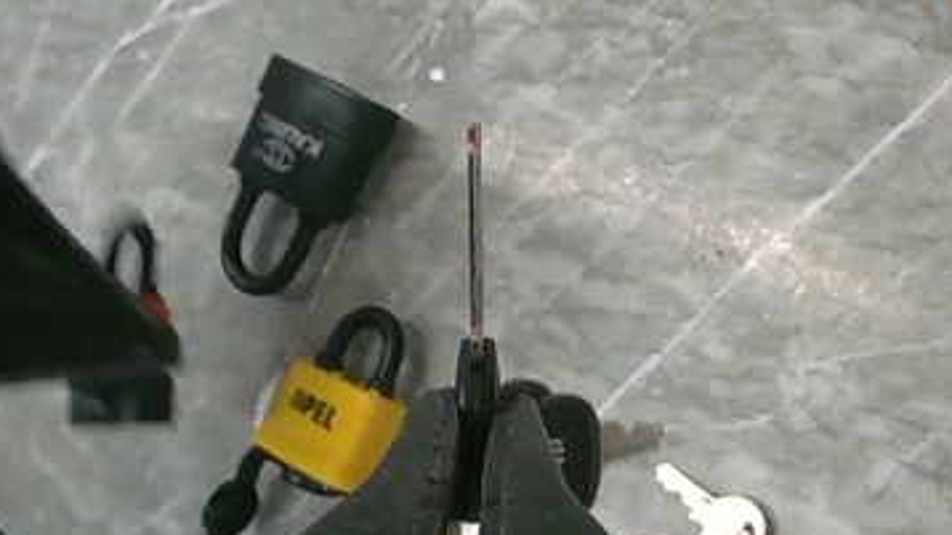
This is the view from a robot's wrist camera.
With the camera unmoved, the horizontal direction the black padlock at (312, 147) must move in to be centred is right.
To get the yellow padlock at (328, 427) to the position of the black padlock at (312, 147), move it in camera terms 1.1 centimetres left, 9.9 centimetres up and 2.6 centimetres forward.
